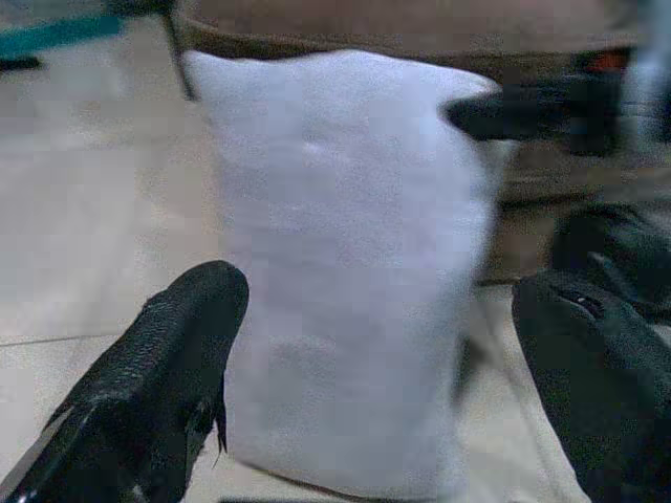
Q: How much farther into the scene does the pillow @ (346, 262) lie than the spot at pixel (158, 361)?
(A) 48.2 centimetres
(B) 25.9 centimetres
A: B
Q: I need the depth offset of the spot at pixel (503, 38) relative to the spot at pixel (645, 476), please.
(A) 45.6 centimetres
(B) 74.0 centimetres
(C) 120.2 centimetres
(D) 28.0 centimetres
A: D
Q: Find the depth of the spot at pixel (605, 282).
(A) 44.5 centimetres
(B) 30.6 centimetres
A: B
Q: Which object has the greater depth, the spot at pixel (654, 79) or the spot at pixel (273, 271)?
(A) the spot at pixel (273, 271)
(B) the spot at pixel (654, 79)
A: A
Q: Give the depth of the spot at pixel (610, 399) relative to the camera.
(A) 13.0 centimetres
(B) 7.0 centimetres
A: B
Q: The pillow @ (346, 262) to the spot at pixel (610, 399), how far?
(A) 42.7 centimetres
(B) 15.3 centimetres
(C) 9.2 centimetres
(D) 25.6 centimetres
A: D
